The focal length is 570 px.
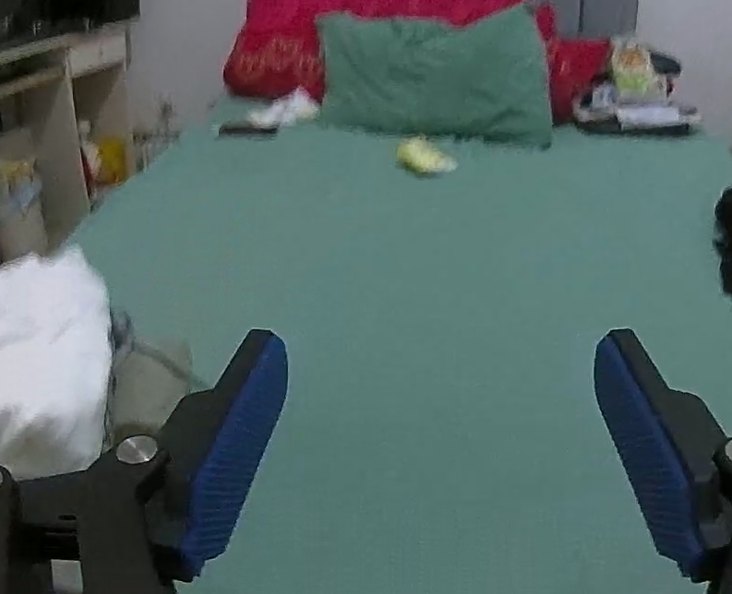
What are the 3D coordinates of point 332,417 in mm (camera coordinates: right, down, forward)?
(-36, 126, 587)

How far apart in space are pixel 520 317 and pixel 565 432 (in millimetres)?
206

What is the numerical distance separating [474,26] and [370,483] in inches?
45.80

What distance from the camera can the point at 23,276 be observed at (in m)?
0.44

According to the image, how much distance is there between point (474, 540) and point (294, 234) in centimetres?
59.1

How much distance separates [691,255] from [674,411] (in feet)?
2.90

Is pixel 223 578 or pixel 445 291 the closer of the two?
pixel 223 578

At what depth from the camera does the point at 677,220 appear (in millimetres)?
939

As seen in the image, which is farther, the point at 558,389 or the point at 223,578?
the point at 558,389

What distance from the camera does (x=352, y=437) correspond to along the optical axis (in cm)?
56.2

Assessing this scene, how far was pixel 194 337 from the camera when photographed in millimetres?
702

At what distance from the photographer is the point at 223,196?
103.3 cm

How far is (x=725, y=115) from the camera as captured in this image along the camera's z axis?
1.91 m

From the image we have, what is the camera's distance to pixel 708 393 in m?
0.57

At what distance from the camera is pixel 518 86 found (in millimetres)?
1232

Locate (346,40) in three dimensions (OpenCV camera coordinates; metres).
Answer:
(-0.063, -0.672, 1.400)

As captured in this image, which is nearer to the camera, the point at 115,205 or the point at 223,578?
the point at 223,578

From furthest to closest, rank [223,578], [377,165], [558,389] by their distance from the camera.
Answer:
[377,165] > [558,389] > [223,578]

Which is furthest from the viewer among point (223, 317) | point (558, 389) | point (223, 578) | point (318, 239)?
point (318, 239)

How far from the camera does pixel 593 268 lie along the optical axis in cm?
81.8

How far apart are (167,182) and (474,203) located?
0.61 metres

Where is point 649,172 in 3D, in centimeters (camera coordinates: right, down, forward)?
(62.5, -26.2, 112.9)

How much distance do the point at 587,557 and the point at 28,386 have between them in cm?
44.8
